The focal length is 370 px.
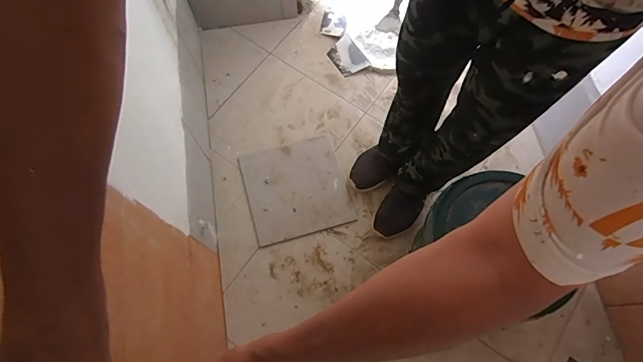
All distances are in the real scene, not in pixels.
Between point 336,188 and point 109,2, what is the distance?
1033 millimetres

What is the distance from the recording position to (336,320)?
13.38 inches

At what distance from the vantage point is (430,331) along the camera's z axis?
0.931 ft

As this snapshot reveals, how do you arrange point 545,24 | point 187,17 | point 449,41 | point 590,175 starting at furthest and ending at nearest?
point 187,17, point 449,41, point 545,24, point 590,175

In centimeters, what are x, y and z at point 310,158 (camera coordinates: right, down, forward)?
(-3.9, -7.2, 125.3)

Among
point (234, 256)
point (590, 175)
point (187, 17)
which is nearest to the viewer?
point (590, 175)

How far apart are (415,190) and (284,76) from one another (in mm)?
676

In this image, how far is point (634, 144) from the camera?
0.183m

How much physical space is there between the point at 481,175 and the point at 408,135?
0.288 m

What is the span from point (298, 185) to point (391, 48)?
64.3cm

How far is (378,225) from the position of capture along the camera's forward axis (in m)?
1.156

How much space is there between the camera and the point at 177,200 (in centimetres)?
86.2

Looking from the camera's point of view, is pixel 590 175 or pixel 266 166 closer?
pixel 590 175

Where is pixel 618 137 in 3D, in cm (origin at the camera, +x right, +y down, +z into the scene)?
(14.5, -2.1, 18.9)

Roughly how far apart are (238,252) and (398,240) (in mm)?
493

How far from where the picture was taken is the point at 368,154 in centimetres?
121.0

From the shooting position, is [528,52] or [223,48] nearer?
[528,52]

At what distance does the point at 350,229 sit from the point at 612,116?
3.279 feet

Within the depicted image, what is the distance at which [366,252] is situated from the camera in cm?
114.9

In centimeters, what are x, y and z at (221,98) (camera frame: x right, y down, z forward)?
(-36.3, -29.5, 135.3)

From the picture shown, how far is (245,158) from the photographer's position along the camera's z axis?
1233 mm

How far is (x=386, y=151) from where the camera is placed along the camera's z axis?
3.643 ft

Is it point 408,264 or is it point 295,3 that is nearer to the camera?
point 408,264
